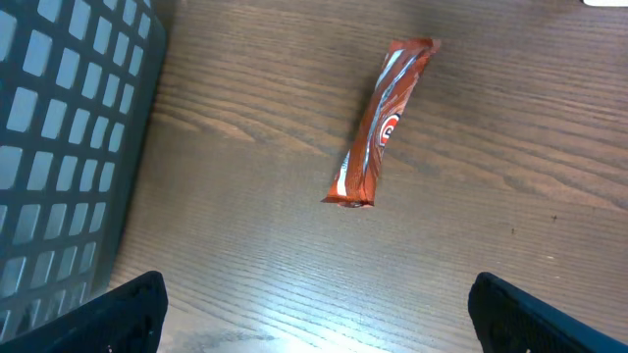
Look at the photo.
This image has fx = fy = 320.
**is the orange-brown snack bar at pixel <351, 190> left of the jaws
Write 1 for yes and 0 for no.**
0

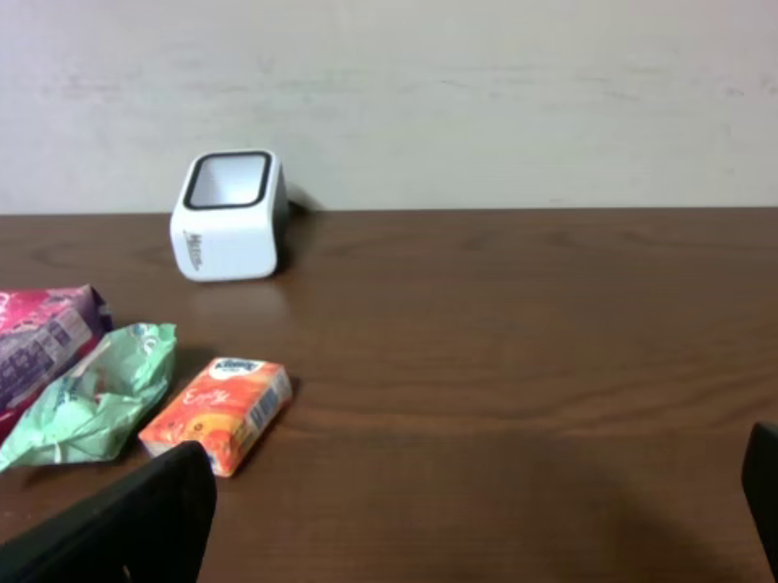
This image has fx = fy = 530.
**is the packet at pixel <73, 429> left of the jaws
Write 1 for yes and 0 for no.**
1

